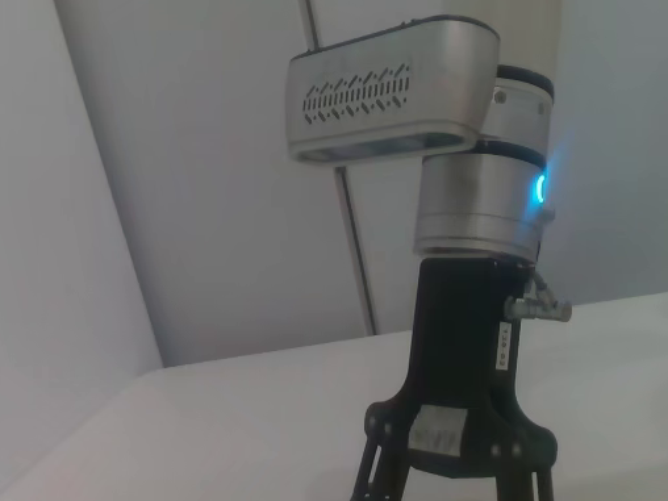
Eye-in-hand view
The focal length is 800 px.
nearer to lens (the point at (292,204) / the point at (455,353)):
The point at (455,353)
less depth (the point at (150,61) vs the point at (37,330)):
The point at (37,330)
range to the point at (5,475):
65.0cm
est. distance the point at (5,475) to the point at (150,61):
44.3cm
the point at (258,186) camera distance:
87.2cm
